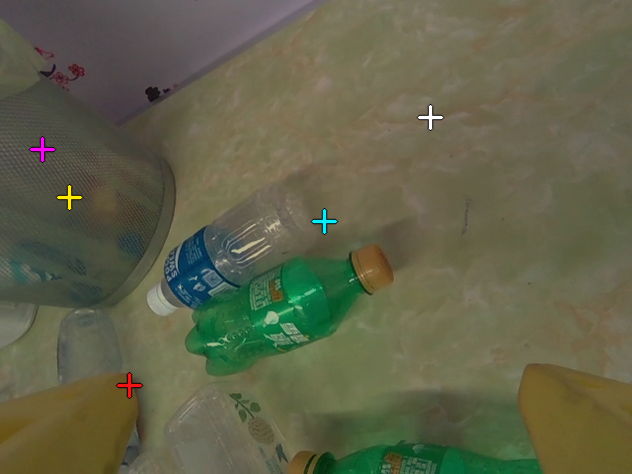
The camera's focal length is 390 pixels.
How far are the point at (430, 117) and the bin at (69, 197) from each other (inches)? Approx. 12.7 inches.
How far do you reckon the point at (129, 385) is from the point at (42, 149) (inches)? Approx. 12.4 inches.
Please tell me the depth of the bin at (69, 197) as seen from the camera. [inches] Approx. 13.4 inches.
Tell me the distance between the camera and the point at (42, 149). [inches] Approx. 12.6 inches.
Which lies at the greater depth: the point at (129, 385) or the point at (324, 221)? The point at (324, 221).
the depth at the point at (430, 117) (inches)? Approx. 12.3 inches.
